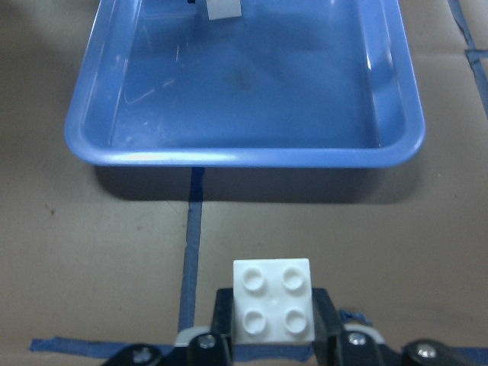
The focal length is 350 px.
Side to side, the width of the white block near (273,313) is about 3.1cm.
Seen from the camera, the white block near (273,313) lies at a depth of 14.3cm.
